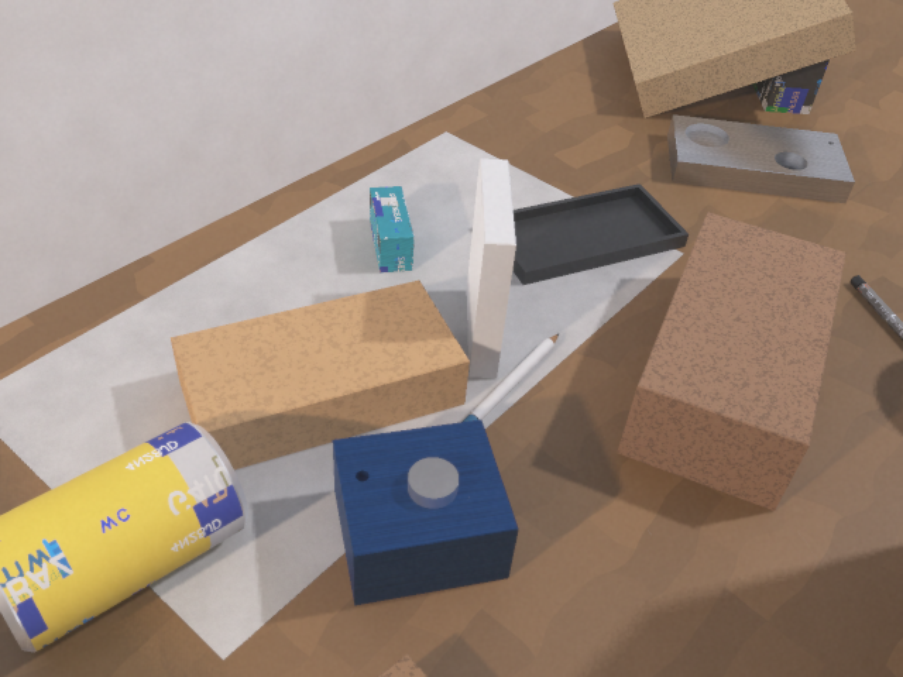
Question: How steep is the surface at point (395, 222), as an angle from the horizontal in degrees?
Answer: 0

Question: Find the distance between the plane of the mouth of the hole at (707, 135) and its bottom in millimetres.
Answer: 7

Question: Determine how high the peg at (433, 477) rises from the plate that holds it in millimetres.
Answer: 9

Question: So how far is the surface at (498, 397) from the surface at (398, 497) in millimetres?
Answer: 133

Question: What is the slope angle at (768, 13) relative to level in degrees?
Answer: 25

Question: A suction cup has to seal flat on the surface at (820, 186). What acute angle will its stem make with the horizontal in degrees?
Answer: 0

